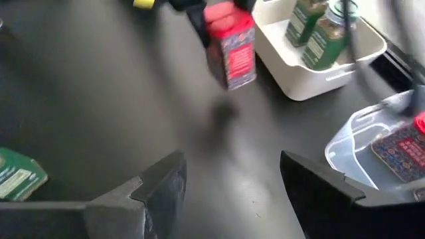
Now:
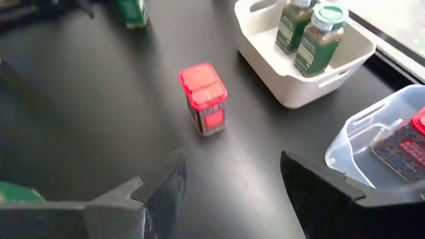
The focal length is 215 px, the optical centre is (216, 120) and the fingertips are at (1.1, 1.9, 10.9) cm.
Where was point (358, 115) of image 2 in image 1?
[362, 111]
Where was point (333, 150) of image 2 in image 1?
[335, 145]
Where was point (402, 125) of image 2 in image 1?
[404, 125]
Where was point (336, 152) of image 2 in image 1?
[337, 146]
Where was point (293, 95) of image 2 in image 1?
[299, 87]
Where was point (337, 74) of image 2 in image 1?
[344, 70]
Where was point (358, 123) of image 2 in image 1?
[361, 120]
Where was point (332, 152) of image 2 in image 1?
[333, 146]
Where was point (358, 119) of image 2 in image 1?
[360, 116]
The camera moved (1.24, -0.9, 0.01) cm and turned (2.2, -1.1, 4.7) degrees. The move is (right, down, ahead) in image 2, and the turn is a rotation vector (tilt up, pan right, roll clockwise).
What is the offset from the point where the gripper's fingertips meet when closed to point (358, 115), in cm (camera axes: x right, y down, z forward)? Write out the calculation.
In image 1: (362, 111)
Lens distortion: small
Without the rotation = (362, 111) rotated by (-2.2, 1.1, -4.7) degrees = (367, 107)
Shift in x = 367 − 358 = 9 px, too small to triangulate
Estimated depth ≈ 25.0 cm
Right of the camera = (x − centre x) × depth ÷ focal length = (358 − 216) × 25.0 ÷ 215 = 16.5 cm
Down from the camera = (y − centre y) × depth ÷ focal length = (115 − 120) × 25.0 ÷ 215 = -0.6 cm
From the fingertips = (right, down, depth) − fingertips = (16.5, -0.6, 25.0) − (1.1, 1.9, 10.9) = (15.4, -2.5, 14.1) cm
Would the fingertips close on that exact spot? no
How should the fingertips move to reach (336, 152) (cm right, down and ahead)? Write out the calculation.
In image 1: (337, 146)
Lens distortion: small
Without the rotation = (337, 146) rotated by (-2.2, 1.1, -4.7) degrees = (345, 144)
Shift in x = 345 − 336 = 9 px, too small to triangulate
Estimated depth ≈ 27.1 cm
Right of the camera = (x − centre x) × depth ÷ focal length = (336 − 216) × 27.1 ÷ 215 = 15.1 cm
Down from the camera = (y − centre y) × depth ÷ focal length = (152 − 120) × 27.1 ÷ 215 = 4.0 cm
From the fingertips = (right, down, depth) − fingertips = (15.1, 4.0, 27.1) − (1.1, 1.9, 10.9) = (14.0, 2.1, 16.2) cm
Would the fingertips close on that exact spot? no
